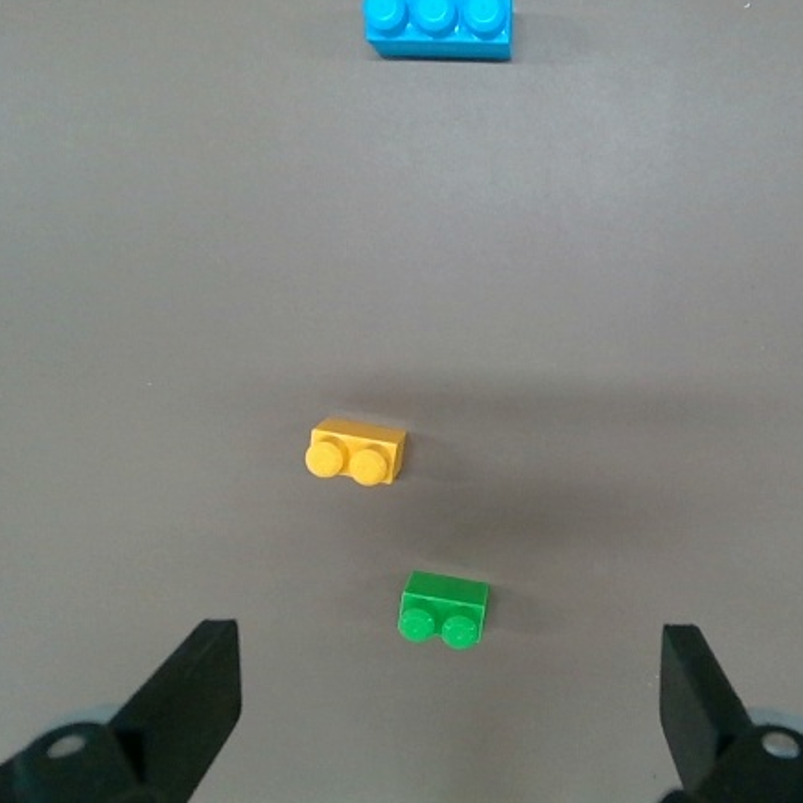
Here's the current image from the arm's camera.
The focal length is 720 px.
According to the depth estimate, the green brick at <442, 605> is 52.9 centimeters from the camera.
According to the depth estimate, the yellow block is 50.0 centimeters from the camera.
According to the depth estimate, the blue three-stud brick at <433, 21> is 44.8 centimeters from the camera.
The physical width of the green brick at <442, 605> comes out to 6.0 centimeters.
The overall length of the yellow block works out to 6.4 centimeters.
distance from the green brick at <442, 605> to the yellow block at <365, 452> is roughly 13.1 centimeters
